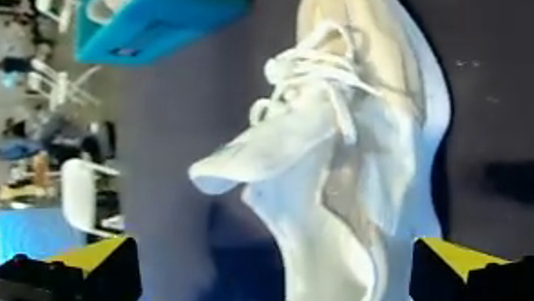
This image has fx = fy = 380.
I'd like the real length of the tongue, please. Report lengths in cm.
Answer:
Best guess, 9.2 centimeters.
